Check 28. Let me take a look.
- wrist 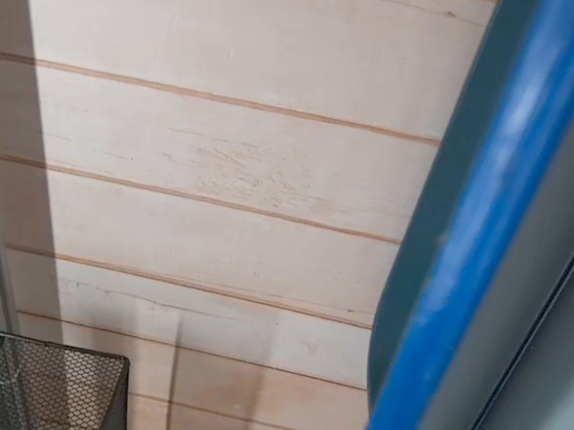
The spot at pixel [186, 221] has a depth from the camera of 38.0 cm.
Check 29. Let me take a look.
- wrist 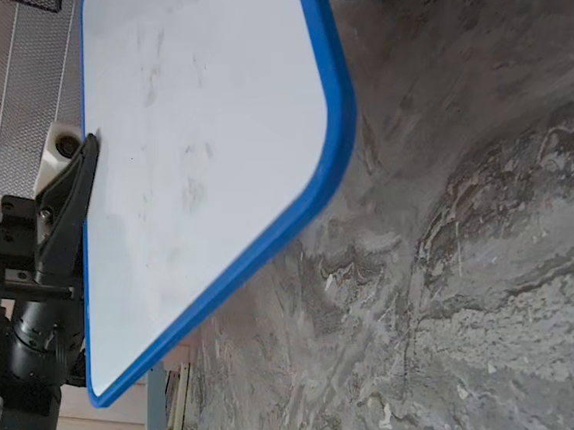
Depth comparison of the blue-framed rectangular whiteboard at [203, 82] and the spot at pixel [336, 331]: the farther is the spot at pixel [336, 331].
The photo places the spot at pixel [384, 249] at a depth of 32.7 cm.
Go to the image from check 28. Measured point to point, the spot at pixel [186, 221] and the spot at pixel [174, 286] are 5.8 cm apart.
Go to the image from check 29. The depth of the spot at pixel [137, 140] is 24.6 cm.
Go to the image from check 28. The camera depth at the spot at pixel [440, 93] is 32.6 cm.
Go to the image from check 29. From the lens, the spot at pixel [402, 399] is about 27.7 cm away.
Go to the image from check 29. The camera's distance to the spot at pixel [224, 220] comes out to 15.3 cm.
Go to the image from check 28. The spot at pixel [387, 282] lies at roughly 35.9 cm from the camera.
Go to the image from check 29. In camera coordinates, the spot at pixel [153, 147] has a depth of 22.5 cm.
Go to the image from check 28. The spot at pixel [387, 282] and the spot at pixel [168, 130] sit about 17.5 cm from each other.
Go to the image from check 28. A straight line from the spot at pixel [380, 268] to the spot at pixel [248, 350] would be 13.2 cm long.
